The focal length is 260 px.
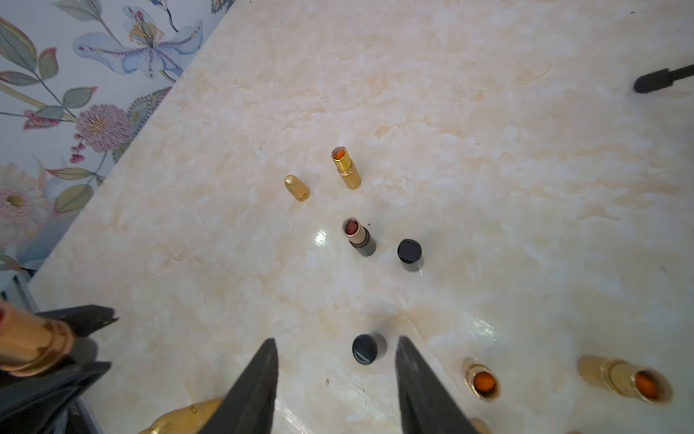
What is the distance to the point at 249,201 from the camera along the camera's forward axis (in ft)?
1.136

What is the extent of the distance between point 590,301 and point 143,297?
48.6 centimetres

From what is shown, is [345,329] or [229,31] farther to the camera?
[229,31]

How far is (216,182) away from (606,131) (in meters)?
0.455

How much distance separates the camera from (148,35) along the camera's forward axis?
481 mm

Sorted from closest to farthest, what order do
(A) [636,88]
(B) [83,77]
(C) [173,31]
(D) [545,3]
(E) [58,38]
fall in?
(A) [636,88], (D) [545,3], (E) [58,38], (B) [83,77], (C) [173,31]

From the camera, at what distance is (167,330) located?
1.034 feet

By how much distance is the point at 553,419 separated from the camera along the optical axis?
19.7 centimetres

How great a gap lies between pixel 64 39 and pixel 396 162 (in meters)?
0.571

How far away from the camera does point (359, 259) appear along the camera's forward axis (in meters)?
0.276

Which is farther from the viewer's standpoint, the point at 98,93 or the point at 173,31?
the point at 173,31

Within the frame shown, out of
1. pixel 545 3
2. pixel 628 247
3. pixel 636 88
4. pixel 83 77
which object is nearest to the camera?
pixel 628 247

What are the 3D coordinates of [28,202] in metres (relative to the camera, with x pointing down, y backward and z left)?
(-0.023, -0.432, 0.563)

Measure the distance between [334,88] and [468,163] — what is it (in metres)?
0.213

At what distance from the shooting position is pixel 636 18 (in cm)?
28.0

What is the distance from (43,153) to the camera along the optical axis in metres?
0.424

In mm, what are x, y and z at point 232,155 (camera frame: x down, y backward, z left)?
(-87, -386, 176)

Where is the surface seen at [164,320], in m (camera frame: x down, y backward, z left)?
(0.121, -0.321, 0.231)

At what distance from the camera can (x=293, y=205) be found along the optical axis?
1.059 ft

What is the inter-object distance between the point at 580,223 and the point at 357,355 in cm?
21.5

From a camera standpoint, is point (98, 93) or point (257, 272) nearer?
point (257, 272)

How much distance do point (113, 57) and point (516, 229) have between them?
0.687 m

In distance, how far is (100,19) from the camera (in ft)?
1.383
